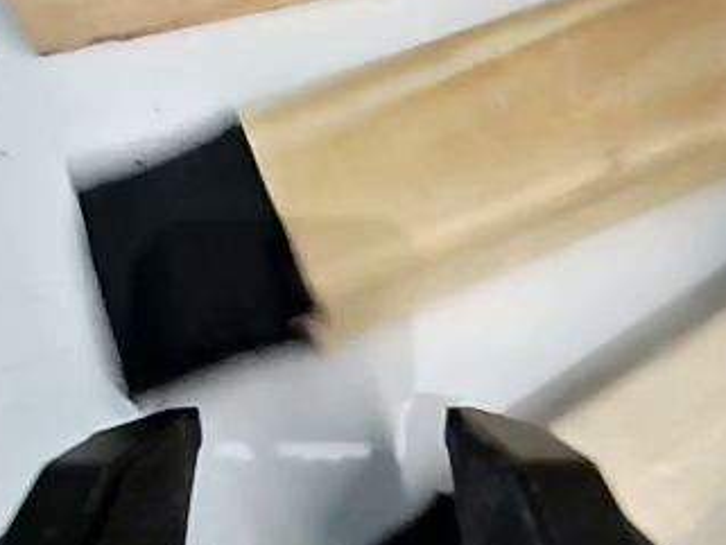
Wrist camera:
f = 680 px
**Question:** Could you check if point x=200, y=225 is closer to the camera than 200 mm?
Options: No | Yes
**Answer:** Yes

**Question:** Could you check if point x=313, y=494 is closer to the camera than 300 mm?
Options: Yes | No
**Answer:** Yes

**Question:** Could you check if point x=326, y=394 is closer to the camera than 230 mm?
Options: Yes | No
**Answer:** Yes

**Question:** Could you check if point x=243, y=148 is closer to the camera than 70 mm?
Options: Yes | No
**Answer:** No

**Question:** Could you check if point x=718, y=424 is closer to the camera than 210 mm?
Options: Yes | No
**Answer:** Yes

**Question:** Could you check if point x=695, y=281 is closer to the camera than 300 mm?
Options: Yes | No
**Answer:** Yes

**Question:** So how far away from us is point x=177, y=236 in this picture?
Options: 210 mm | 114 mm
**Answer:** 114 mm

